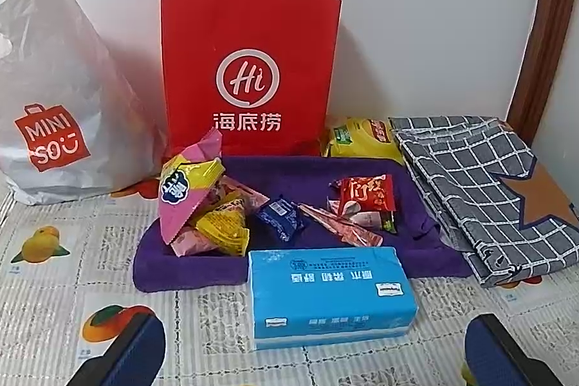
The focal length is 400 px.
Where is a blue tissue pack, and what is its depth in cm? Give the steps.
Position in the image: (309, 296)
Opposite edges: (250, 300), (410, 288)
Apparent size = sqrt((410 - 250)^2 + (300 - 288)^2) = 160 px
Real size: about 15.2 cm
Distance from the camera = focal length * real size / apparent size = 400 * 15.2 / 160 = 38.0 cm
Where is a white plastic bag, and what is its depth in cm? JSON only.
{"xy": [51, 108], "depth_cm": 39.5}
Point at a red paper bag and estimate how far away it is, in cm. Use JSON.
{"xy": [244, 53], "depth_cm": 47.4}
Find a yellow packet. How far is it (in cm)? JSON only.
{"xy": [359, 137], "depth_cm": 62.7}
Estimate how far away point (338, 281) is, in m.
0.366
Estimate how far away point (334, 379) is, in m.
0.345
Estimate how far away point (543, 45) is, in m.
0.653
